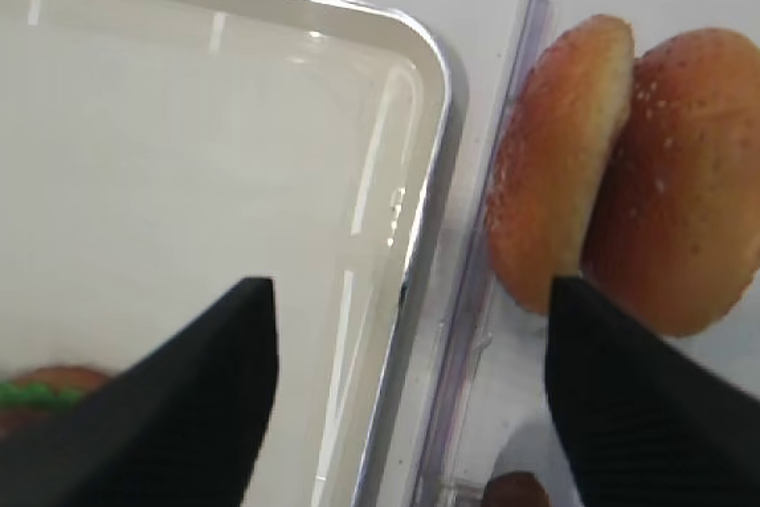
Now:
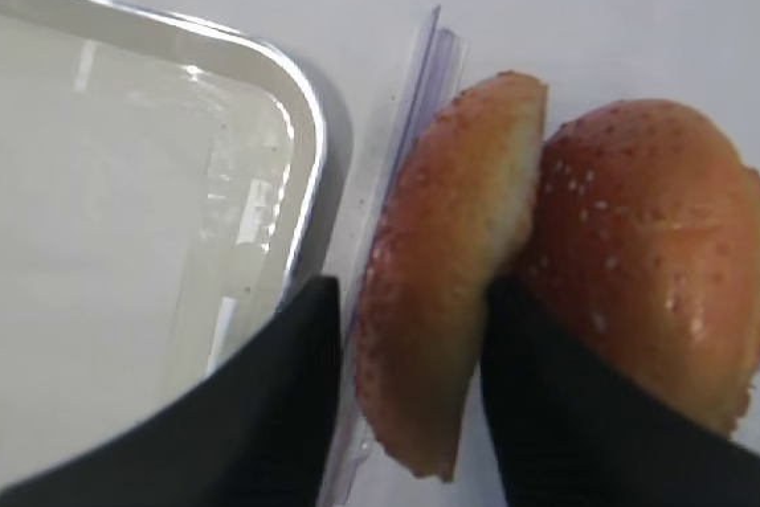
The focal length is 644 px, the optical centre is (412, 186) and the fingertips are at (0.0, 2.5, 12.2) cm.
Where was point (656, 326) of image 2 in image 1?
[701, 181]
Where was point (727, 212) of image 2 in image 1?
[753, 97]
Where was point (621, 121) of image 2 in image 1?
[678, 44]
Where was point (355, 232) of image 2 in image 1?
[472, 168]
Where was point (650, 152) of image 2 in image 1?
[698, 62]
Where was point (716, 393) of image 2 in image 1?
[749, 228]
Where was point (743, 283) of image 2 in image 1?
out of view
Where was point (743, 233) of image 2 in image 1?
out of view
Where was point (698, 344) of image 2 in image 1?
[733, 192]
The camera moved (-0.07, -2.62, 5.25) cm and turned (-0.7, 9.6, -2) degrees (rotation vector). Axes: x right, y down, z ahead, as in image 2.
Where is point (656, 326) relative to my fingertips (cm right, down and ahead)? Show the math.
Match in image 1: (701, 181)
Lens distortion: small
Corrected for the turn = (701, 181) rotated by (0.7, -9.6, 2) degrees = (580, 181)
Disparity in y = 181 - 326 = -145 px
Pixels from centre = 181 - 186 = -5 px
Depth = (focal length × move down - pixels from centre × move ahead) / disparity = (644 × (-2.62) - (-5) × 5.25) / (-145) = (-1687.28 - (-26.25)) / (-145) = -1661.03 / (-145) = 11.5 cm
Right of the camera = (x - centre x) × depth / focal length = (656 - 412) × 11.5 / 644 = 4.4 cm
Down from the camera = (y - centre y) × depth / focal length = (326 - 186) × 11.5 / 644 = 2.5 cm
Offset = (right, down, depth) - fingertips = (4.4, 2.5, 11.5) - (0.0, 2.5, 12.2) = (4.4, 0.0, -0.7) cm
Between the fingers? maybe
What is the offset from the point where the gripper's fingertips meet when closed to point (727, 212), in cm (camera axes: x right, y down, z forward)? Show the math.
Match in image 1: (753, 97)
Lens distortion: small
Corrected for the turn = (753, 97) rotated by (0.7, -9.6, 2) degrees = (628, 105)
Disparity in y = 105 - 212 = -107 px
Pixels from centre = 105 - 186 = -81 px
Depth = (focal length × move down - pixels from centre × move ahead) / disparity = (644 × (-2.62) - (-81) × 5.25) / (-107) = (-1687.28 - (-425.25)) / (-107) = -1262.03 / (-107) = 11.8 cm
Right of the camera = (x - centre x) × depth / focal length = (727 - 412) × 11.8 / 644 = 5.8 cm
Down from the camera = (y - centre y) × depth / focal length = (212 - 186) × 11.8 / 644 = 0.5 cm
Offset = (right, down, depth) - fingertips = (5.8, 0.5, 11.8) - (0.0, 2.5, 12.2) = (5.8, -2.0, -0.4) cm
Between the fingers? no
